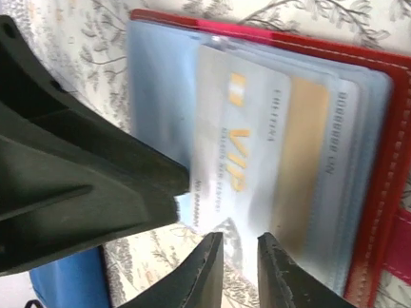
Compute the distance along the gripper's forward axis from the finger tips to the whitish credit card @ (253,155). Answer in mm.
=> Approx. 26 mm.
